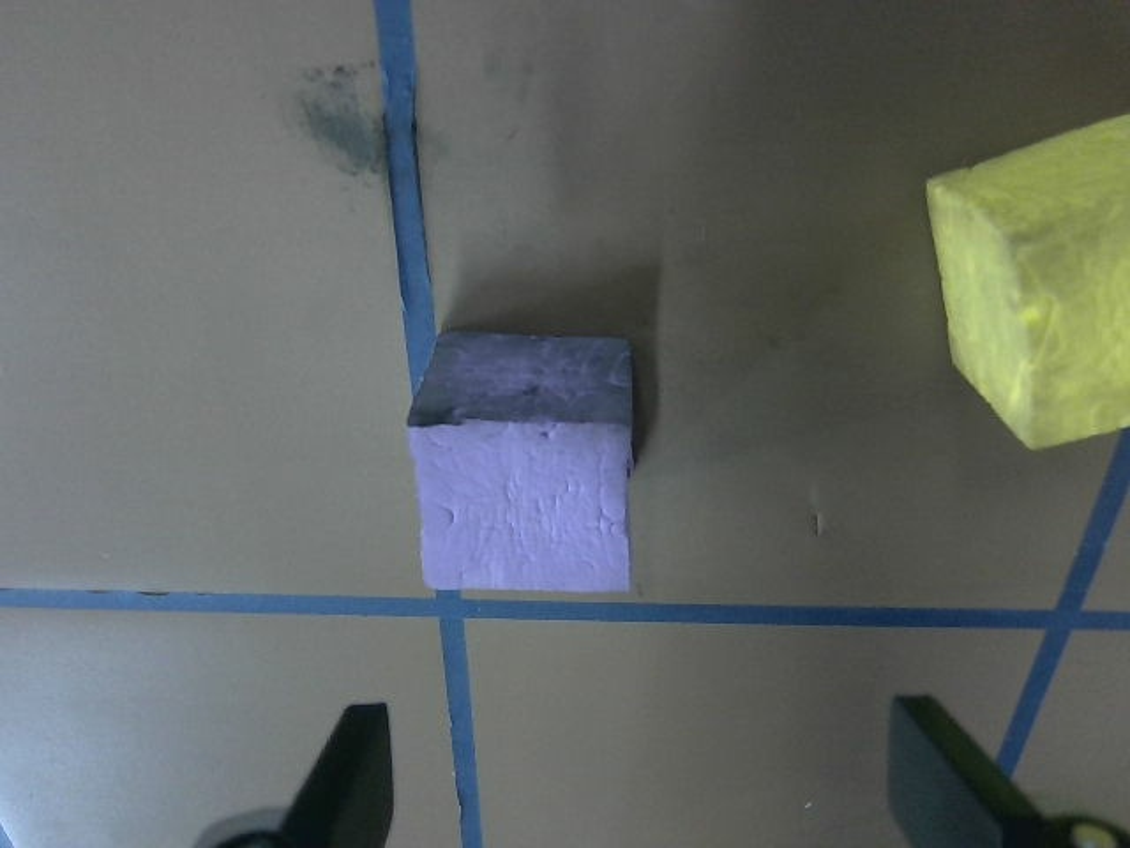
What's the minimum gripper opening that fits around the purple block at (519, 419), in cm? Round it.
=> Around 6 cm across.
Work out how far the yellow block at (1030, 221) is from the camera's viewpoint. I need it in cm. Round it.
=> 19 cm or so.
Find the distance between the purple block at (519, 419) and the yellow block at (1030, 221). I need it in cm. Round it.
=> roughly 13 cm
